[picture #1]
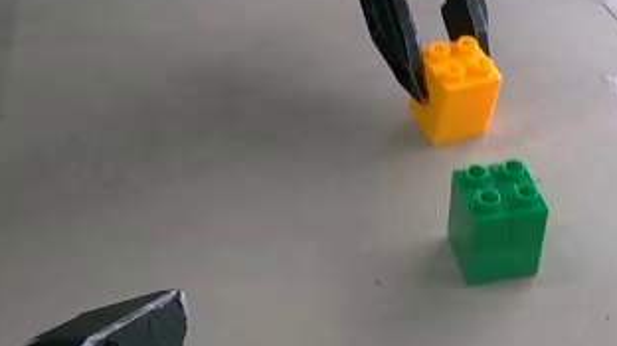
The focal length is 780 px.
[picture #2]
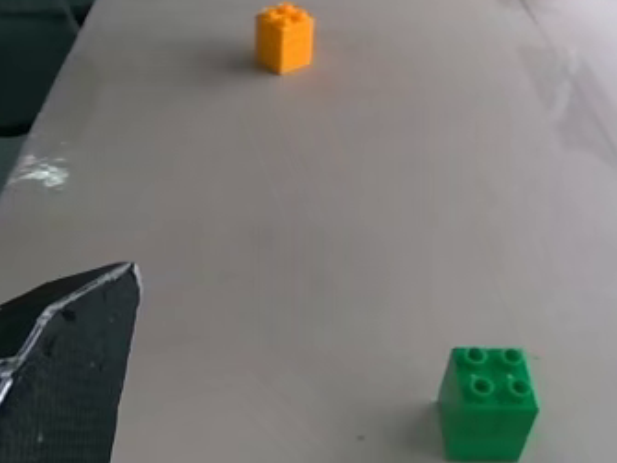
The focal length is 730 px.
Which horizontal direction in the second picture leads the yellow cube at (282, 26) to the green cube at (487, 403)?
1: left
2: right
2
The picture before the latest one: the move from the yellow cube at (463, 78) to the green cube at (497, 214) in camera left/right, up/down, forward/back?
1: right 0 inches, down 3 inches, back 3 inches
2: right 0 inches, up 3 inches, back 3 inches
1
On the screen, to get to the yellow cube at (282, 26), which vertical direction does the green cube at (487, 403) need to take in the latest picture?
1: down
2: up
2
